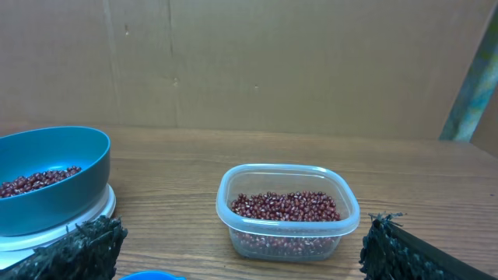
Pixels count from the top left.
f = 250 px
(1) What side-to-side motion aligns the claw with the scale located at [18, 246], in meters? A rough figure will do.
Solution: Left by 0.24 m.
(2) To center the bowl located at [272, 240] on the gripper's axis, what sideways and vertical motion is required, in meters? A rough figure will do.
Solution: Right by 0.03 m and down by 0.14 m.
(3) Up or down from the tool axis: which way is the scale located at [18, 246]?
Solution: Down.
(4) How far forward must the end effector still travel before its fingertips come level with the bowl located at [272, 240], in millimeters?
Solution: Roughly 124 mm.
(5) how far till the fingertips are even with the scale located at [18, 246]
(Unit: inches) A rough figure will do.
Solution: Roughly 5 in.
